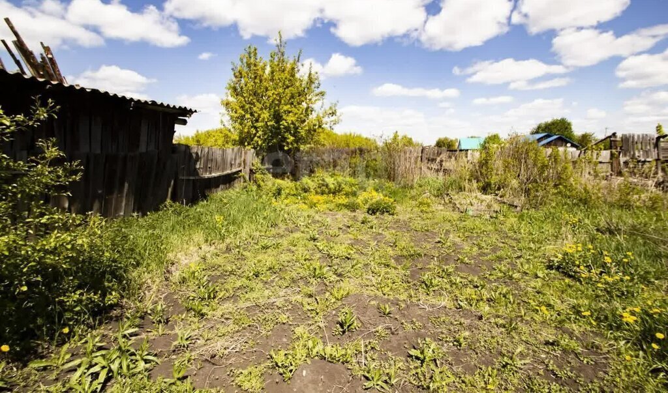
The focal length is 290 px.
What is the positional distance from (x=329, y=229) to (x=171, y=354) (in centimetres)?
360

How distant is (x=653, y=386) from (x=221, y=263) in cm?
448

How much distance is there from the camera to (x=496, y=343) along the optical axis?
273 cm

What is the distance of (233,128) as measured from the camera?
12344 mm

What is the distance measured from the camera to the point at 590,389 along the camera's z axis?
223 cm

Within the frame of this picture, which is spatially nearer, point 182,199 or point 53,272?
point 53,272

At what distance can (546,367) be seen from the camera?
2.46m

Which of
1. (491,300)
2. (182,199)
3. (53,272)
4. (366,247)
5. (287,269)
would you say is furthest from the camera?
(182,199)

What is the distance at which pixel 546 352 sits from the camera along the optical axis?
8.62 feet

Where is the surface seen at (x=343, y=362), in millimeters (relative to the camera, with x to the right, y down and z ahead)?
(81, 1417, 2508)

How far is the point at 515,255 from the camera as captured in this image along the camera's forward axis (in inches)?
186

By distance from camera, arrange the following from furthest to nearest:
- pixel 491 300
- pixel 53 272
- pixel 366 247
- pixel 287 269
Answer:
pixel 366 247 > pixel 287 269 > pixel 491 300 > pixel 53 272

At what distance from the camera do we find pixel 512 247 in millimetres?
5074

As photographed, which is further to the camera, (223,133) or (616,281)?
(223,133)

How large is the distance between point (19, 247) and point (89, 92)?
9.65ft

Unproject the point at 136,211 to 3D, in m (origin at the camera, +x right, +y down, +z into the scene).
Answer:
(-3.85, 0.29, 5.73)

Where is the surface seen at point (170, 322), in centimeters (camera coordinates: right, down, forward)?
(-168, 129, 303)

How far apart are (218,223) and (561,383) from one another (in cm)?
509

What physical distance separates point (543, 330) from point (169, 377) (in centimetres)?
342

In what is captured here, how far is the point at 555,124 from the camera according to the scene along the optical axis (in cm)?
4353

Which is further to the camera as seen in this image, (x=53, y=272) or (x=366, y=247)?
(x=366, y=247)

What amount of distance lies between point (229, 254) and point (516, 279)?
4.09 metres

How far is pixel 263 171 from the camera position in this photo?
1045 centimetres
